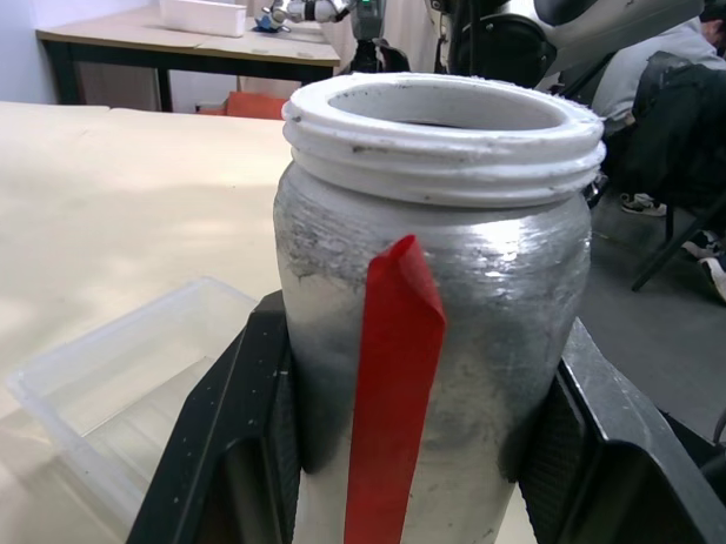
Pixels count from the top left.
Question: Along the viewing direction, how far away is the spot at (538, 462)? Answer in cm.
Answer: 7.1 cm

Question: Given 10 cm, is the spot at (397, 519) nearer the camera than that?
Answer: yes

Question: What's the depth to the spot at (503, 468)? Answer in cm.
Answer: 7.1 cm

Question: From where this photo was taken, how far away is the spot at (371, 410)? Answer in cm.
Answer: 6.0 cm

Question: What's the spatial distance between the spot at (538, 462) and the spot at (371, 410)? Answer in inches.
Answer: 1.2 in

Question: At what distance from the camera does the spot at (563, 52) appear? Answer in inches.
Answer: 12.5 in

